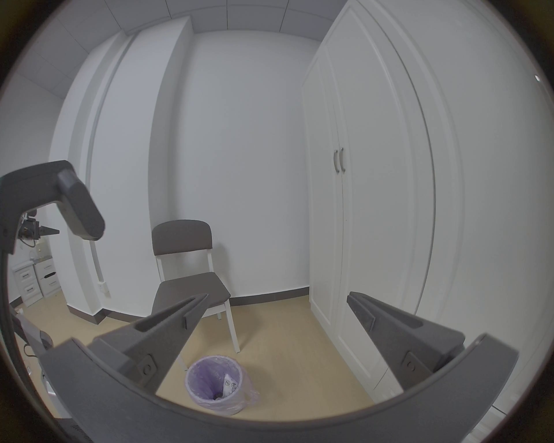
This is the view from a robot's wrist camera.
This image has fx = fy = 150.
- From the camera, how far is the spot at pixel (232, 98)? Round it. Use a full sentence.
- From where the picture was taken, the spot at pixel (232, 98) is about 102 cm away.
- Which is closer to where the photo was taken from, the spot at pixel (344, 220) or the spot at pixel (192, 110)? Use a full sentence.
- In the comparison between the spot at pixel (344, 220) and the spot at pixel (192, 110), the closer to the camera is the spot at pixel (344, 220).
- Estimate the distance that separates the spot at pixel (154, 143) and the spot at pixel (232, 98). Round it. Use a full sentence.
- The spot at pixel (154, 143) and the spot at pixel (232, 98) sit about 73 cm from each other.
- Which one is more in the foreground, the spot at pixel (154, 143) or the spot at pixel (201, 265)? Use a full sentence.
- Between the spot at pixel (154, 143) and the spot at pixel (201, 265), the one that comes first in depth is the spot at pixel (154, 143).
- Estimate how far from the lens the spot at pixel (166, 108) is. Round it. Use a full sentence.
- The photo places the spot at pixel (166, 108) at a depth of 82 cm.
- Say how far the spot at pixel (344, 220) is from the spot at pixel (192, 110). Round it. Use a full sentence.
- The spot at pixel (344, 220) and the spot at pixel (192, 110) sit about 141 cm from each other.
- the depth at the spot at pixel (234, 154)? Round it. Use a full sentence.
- From the lens, the spot at pixel (234, 154) is about 109 cm away.
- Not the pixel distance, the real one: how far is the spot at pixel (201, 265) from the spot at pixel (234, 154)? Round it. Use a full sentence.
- Going straight from the spot at pixel (201, 265) to the spot at pixel (234, 154) covers 93 cm.
